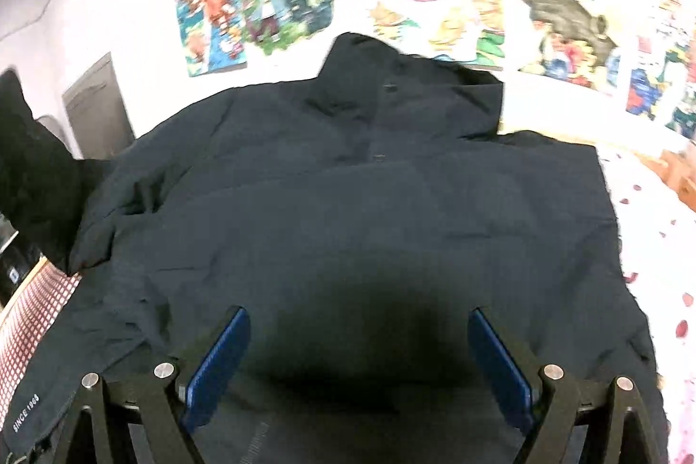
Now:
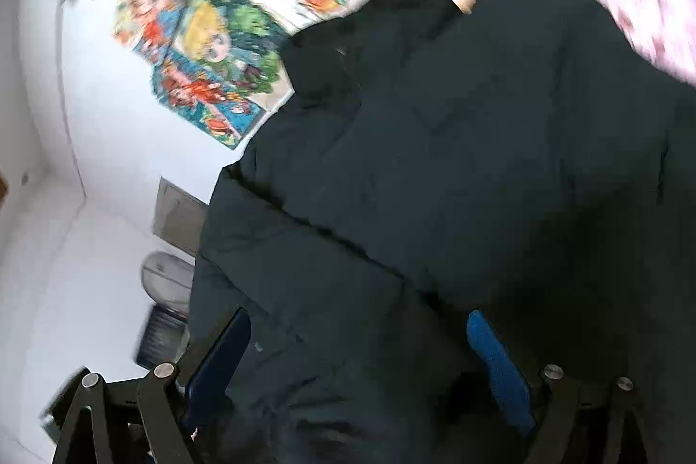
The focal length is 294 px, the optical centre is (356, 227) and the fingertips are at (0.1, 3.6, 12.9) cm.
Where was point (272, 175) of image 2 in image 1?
[242, 141]
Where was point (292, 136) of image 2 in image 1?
[287, 120]
